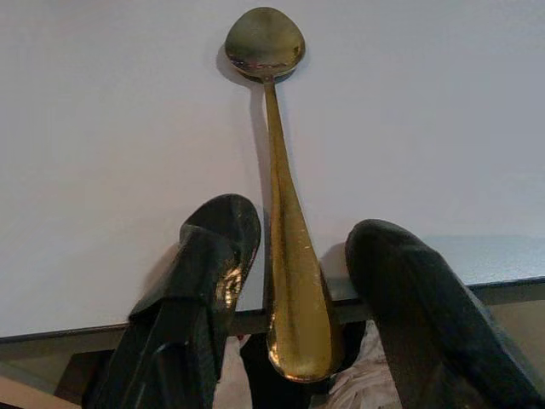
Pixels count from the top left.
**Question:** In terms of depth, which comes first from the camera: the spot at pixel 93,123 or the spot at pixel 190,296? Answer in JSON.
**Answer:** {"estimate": "spot at pixel 190,296"}

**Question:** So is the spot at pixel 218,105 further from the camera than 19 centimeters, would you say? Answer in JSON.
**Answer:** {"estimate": false}

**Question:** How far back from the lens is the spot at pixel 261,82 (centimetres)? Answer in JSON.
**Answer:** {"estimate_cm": 14.7}

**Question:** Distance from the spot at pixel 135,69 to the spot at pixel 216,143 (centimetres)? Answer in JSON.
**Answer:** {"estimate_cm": 6.0}

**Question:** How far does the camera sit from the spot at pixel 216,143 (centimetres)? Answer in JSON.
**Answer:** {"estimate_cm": 13.1}

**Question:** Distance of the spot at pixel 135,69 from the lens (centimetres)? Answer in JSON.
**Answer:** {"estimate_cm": 15.4}

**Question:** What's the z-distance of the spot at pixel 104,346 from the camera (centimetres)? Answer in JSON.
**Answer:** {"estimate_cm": 9.3}

